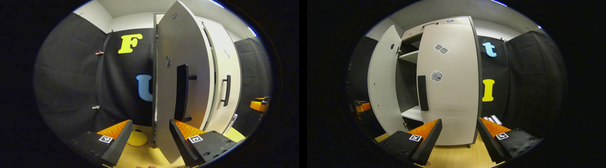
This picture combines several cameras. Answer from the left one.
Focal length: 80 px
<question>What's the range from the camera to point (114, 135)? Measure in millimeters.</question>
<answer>About 81 mm.</answer>
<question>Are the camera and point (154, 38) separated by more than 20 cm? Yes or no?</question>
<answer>Yes.</answer>
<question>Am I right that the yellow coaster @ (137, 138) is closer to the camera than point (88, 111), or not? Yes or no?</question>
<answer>Yes.</answer>
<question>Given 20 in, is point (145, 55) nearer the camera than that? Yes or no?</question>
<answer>No.</answer>
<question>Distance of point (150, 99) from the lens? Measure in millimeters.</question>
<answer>About 870 mm.</answer>
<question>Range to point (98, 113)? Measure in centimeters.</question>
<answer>About 76.9 cm.</answer>
